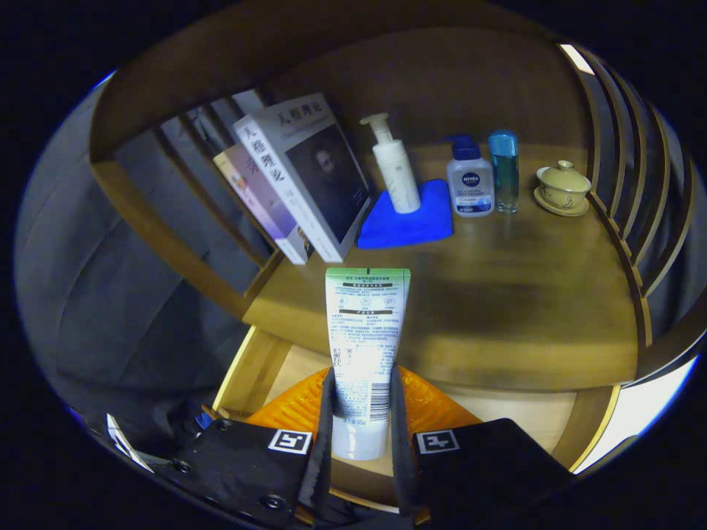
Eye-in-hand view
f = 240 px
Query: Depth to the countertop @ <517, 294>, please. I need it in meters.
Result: 0.205 m
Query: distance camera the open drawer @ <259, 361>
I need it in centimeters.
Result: 33.4 cm
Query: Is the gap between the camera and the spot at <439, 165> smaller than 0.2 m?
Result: Nope
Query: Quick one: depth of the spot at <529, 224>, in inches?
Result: 10.3 in
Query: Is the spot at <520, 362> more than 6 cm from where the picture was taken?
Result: Yep
